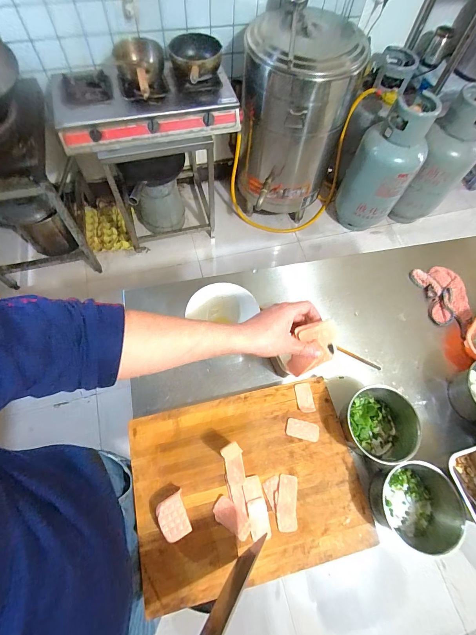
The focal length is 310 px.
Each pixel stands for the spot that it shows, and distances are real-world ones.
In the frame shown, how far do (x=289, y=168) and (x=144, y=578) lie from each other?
1601 mm

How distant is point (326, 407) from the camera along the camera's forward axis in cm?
61.3

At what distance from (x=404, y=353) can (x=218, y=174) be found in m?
1.798

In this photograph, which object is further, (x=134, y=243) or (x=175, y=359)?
(x=134, y=243)

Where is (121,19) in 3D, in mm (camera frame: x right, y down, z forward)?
(-478, -1225, 1256)

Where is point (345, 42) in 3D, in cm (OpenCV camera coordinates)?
(45.2, -115.2, 128.4)

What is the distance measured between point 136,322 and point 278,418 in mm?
352

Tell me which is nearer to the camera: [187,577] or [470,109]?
[187,577]

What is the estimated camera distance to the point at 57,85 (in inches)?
49.31

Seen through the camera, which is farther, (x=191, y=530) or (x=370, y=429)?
(x=370, y=429)

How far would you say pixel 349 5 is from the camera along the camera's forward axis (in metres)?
1.360

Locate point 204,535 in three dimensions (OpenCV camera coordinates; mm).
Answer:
(-57, 368, 517)

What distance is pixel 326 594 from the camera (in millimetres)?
1255

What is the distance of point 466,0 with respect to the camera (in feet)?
4.453

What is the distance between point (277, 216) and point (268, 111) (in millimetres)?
646

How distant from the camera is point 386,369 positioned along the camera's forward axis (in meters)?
0.673

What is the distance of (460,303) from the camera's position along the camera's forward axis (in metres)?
0.740

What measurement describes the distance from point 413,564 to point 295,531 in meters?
1.152

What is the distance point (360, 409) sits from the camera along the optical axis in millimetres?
603

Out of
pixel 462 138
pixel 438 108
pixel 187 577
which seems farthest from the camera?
pixel 462 138

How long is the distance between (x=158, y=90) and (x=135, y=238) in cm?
74.7

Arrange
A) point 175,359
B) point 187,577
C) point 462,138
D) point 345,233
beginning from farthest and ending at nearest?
1. point 345,233
2. point 462,138
3. point 187,577
4. point 175,359

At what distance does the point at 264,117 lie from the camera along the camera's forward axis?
1.362m
